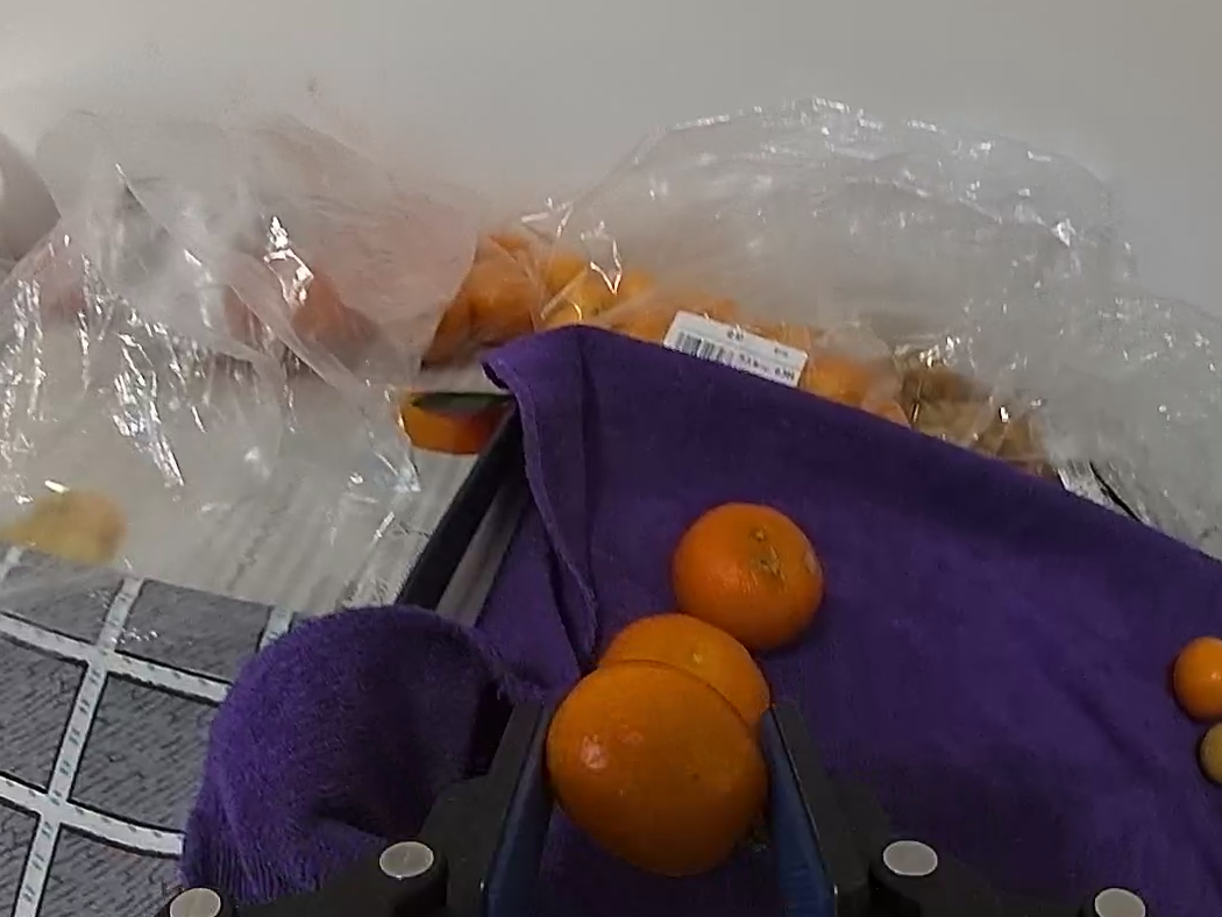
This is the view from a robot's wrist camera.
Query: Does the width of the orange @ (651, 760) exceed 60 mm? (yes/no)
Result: No
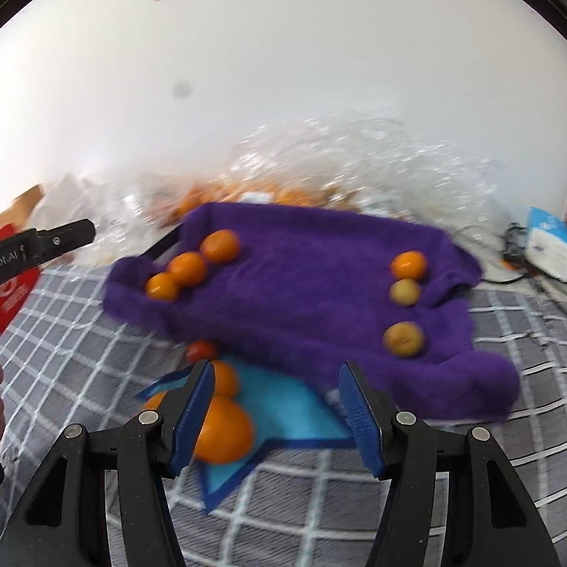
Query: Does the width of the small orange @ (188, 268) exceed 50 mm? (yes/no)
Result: No
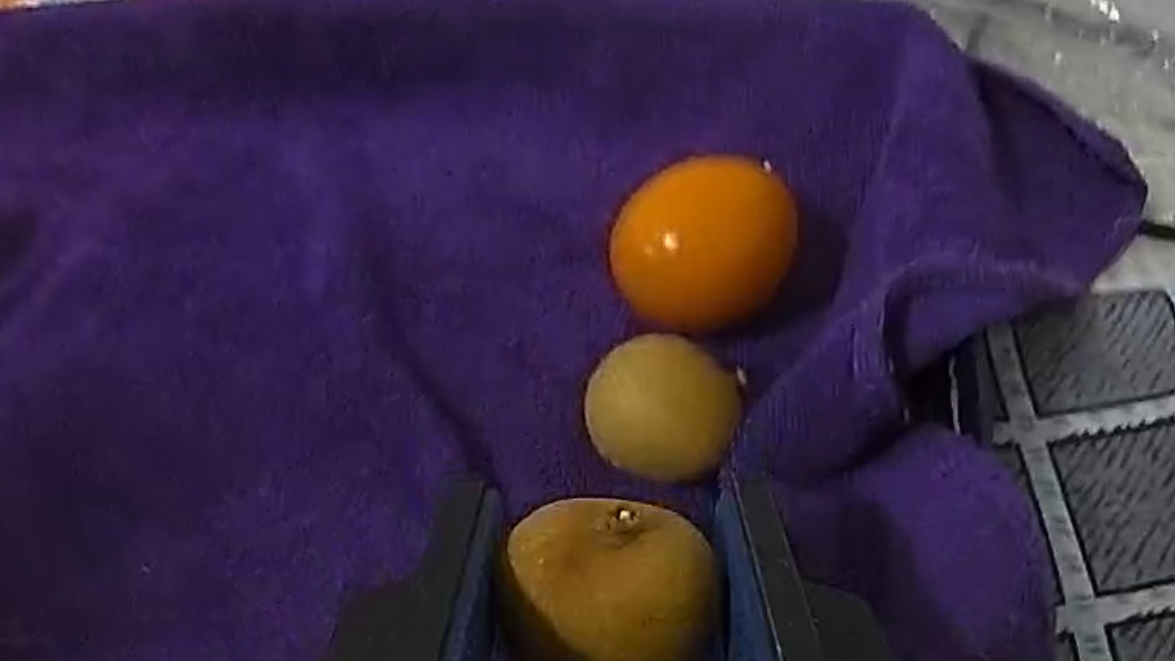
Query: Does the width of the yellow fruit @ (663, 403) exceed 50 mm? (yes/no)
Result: No
